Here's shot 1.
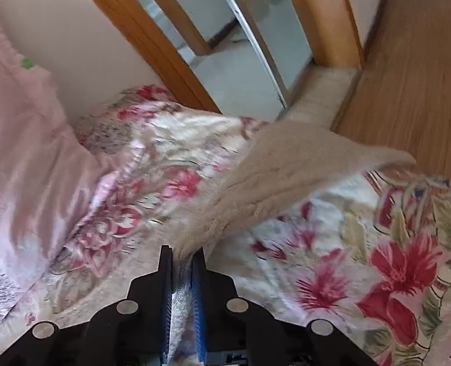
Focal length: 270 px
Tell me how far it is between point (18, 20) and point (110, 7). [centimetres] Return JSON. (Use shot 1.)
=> {"result_cm": 14.2}
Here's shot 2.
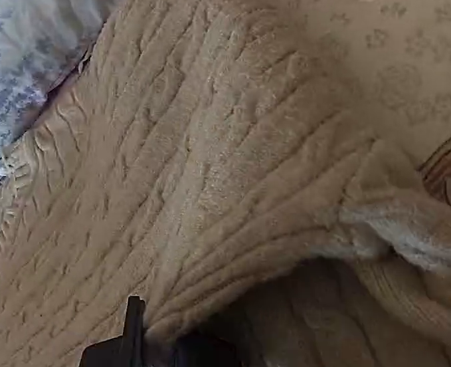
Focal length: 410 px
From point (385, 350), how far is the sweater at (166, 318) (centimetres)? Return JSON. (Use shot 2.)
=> {"result_cm": 5.5}
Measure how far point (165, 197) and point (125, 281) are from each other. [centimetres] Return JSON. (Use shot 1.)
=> {"result_cm": 6.5}
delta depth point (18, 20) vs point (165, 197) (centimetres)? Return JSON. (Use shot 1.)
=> {"result_cm": 5.2}
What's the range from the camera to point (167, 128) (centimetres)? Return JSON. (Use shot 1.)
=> {"result_cm": 24.1}
